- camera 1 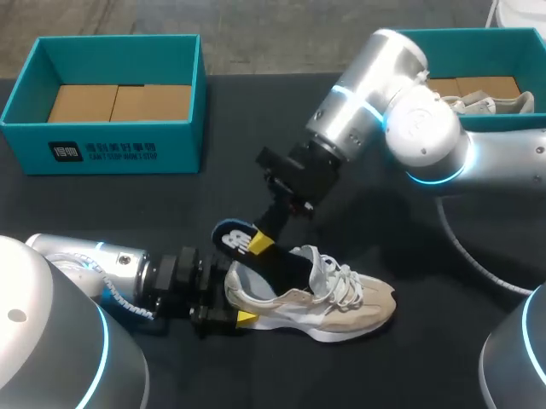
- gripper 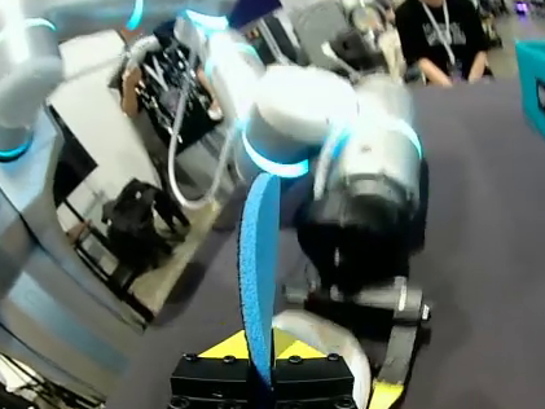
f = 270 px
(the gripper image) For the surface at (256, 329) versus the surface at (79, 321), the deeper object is the surface at (79, 321).
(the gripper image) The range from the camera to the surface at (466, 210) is 27.3 cm.
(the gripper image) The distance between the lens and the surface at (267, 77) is 29.5 cm.
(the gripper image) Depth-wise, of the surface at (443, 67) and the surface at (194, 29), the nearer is the surface at (194, 29).
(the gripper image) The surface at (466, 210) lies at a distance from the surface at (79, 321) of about 79.2 cm.
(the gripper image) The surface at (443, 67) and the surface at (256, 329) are 153.9 cm apart.
